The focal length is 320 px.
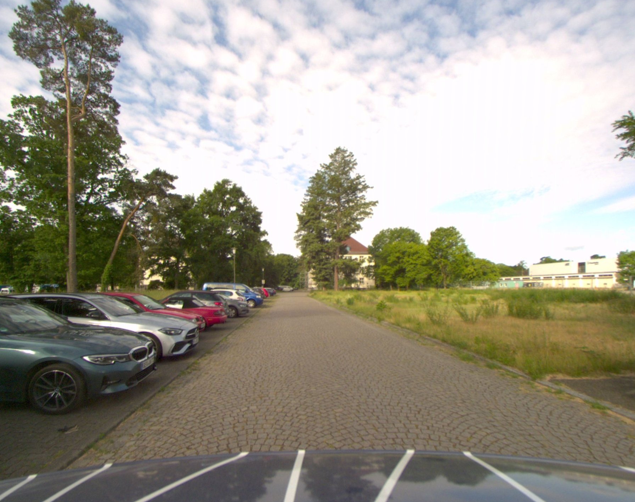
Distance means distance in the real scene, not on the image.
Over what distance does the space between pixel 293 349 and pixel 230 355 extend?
5.30 ft

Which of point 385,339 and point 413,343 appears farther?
point 385,339

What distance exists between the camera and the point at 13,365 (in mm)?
3574

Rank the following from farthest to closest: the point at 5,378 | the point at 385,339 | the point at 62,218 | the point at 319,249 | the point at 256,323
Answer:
the point at 319,249
the point at 62,218
the point at 256,323
the point at 385,339
the point at 5,378

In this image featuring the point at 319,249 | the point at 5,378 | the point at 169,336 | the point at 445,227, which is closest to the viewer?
the point at 5,378

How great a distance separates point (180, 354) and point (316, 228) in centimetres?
5853

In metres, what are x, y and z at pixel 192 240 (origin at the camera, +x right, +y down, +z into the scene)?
(-24.15, -1.88, 61.24)

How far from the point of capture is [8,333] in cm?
496

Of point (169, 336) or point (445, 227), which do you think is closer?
point (169, 336)

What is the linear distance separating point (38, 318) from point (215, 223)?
236 ft

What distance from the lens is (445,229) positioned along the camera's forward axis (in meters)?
57.1

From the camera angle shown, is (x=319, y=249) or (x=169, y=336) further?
(x=319, y=249)

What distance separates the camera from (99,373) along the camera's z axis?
3864 millimetres

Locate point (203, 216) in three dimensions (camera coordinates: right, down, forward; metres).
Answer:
(-25.96, -7.59, 73.25)

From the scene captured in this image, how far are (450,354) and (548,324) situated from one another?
22.2 feet

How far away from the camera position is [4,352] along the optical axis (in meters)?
3.66

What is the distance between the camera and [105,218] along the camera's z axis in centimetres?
4794

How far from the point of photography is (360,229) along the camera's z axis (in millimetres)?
63479

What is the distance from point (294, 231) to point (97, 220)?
36.9 meters

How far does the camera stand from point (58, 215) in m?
40.0

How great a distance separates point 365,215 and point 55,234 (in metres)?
48.7

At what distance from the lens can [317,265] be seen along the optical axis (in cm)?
6632

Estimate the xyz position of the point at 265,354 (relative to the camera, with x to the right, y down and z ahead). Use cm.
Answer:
(-129, 255, 766)
